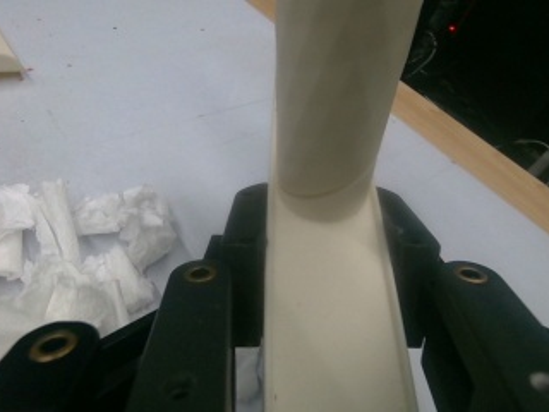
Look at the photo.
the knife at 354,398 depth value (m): not in view
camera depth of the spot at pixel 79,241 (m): 0.17
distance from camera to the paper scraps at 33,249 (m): 0.16
